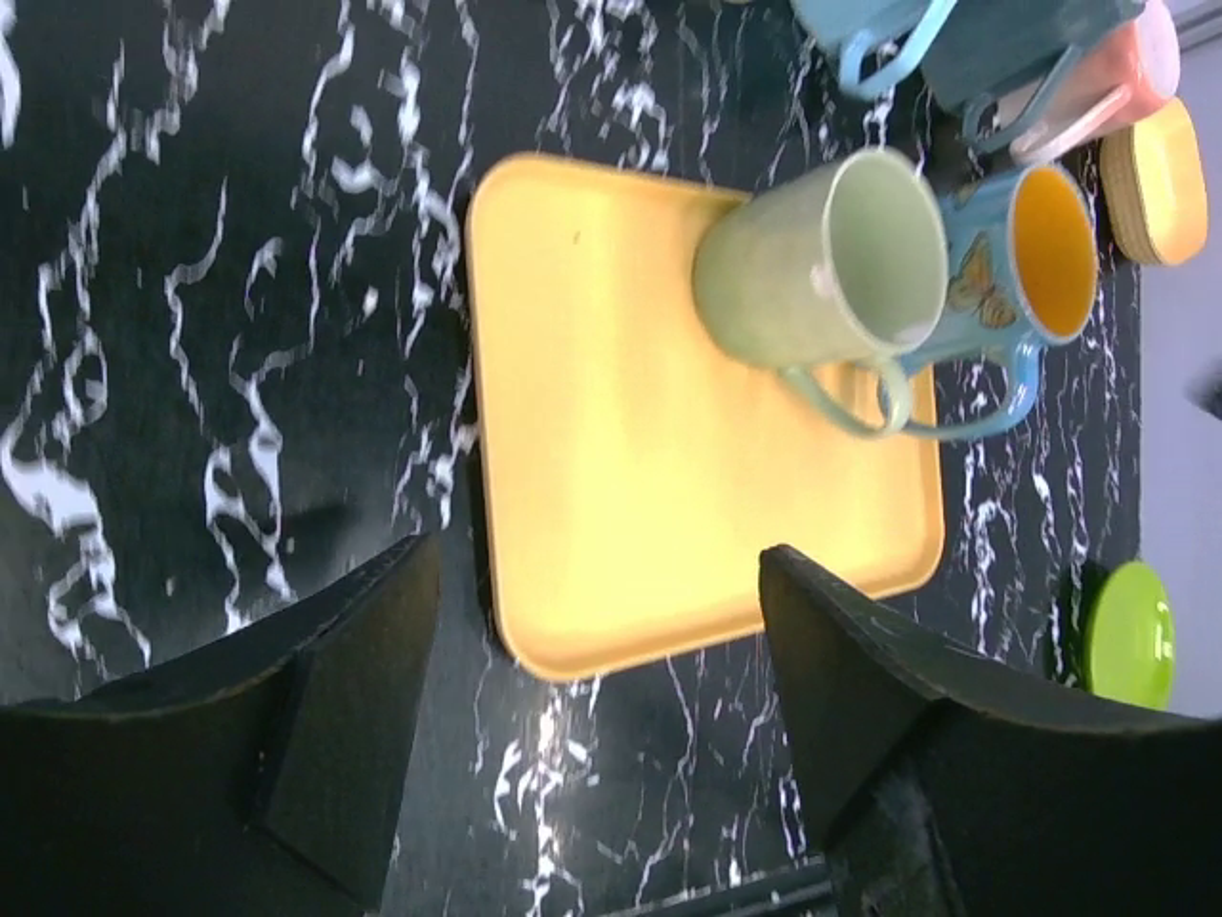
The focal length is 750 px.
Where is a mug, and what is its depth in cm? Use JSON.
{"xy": [825, 272], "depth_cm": 29.9}
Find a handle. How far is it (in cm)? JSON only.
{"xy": [892, 381], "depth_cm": 33.6}
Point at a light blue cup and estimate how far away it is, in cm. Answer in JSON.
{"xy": [850, 29], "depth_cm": 41.9}
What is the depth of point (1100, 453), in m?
0.625
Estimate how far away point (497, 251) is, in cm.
31.0
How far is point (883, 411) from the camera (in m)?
0.438
